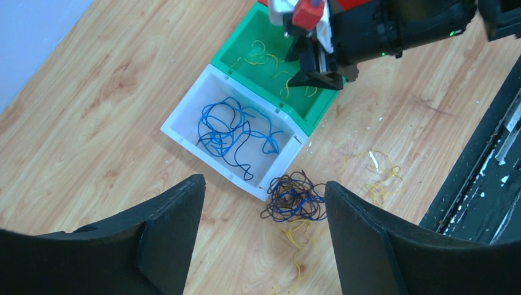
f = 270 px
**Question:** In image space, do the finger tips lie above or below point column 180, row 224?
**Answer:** above

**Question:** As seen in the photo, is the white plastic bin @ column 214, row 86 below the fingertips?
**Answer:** no

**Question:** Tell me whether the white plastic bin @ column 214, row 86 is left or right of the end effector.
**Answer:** left

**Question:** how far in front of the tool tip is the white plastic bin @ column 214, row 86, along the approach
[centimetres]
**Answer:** 26.3

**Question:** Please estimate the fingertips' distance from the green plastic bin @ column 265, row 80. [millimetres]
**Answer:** 340

